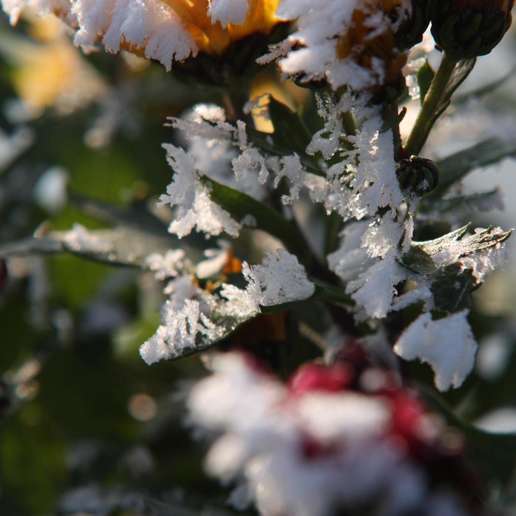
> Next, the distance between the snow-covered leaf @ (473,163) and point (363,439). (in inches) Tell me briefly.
Somewhere around 3.2 inches.
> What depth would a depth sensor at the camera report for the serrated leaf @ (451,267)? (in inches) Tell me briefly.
5.4 inches.
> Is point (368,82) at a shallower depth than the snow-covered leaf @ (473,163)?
yes
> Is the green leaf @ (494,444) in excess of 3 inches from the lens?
yes
